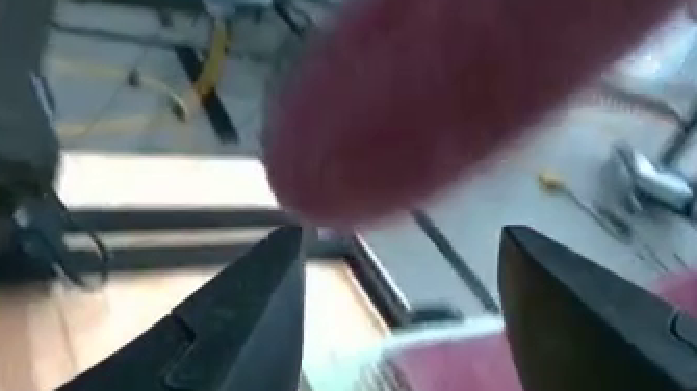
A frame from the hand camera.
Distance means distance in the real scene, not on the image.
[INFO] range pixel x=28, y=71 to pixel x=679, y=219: 358 cm.
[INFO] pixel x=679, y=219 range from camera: 348 cm.
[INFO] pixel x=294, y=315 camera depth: 9 cm.
